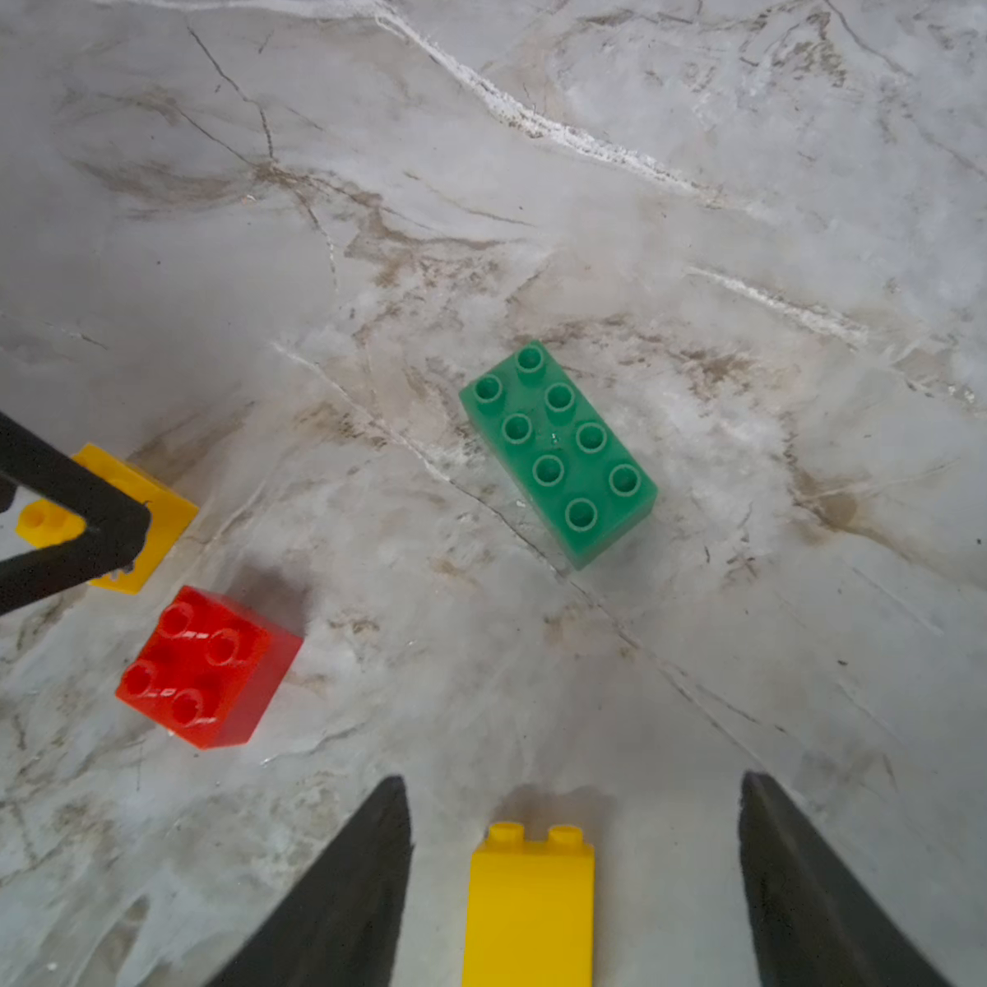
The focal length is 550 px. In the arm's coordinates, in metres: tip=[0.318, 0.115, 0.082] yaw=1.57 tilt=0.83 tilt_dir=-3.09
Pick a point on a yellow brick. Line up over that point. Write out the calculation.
Yellow brick: pixel (531, 882)
Where the gripper would land: (595, 770)
Offset right in the picture ~ -0.015 m
Offset up in the picture ~ -0.023 m
Picture right, in the arm's axes = (cos(yaw), sin(yaw)) = (cos(1.57), sin(1.57)) = (0.001, 1.000)
Picture up, in the arm's axes = (-sin(yaw), cos(yaw)) = (-1.000, 0.001)
Move = offset right * picture right + offset up * picture up = -0.015 * (0.001, 1.000) + (-0.023) * (-1.000, 0.001) = (0.023, -0.015) m
Target = tip + move = (0.318, 0.115) + (0.023, -0.015) = (0.341, 0.100) m
Distance to move = sqrt(0.023**2 + (-0.015)**2) = 0.027 m
Lined up already (within 0.02 m)? 0.027 >= 0.02, so no
